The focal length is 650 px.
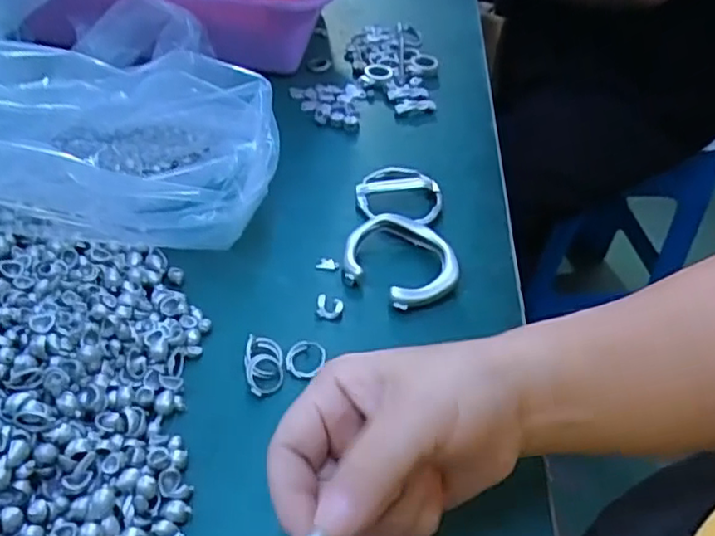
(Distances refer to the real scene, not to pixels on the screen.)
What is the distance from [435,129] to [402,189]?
0.099 metres

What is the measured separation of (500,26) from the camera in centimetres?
80.5

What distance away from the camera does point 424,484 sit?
25.3 cm

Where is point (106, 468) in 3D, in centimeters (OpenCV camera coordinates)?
(-11.1, 8.9, 28.6)

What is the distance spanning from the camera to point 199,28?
1.682 ft

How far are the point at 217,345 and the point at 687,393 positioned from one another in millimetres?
234

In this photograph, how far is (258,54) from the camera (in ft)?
1.755

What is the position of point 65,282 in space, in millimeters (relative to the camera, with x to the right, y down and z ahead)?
(-156, 8, 343)

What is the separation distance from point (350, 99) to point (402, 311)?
0.229 metres

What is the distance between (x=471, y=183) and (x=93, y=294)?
0.268 metres

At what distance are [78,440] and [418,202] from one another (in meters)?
0.265

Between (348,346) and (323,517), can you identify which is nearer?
(323,517)

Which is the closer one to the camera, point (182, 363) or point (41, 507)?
point (41, 507)

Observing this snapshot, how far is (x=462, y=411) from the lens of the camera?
0.792 feet

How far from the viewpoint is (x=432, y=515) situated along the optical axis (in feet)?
0.846

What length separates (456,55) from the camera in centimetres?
61.7

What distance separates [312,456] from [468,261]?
207 millimetres

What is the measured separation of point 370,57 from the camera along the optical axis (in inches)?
23.19

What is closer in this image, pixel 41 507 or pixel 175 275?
pixel 41 507

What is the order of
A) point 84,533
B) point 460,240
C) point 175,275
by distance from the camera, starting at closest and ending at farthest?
point 84,533 < point 175,275 < point 460,240

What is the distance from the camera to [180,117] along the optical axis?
0.439 metres

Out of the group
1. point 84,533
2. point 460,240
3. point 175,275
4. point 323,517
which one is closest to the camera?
point 323,517

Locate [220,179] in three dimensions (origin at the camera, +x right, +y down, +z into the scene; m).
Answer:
(-0.079, -0.051, 0.374)
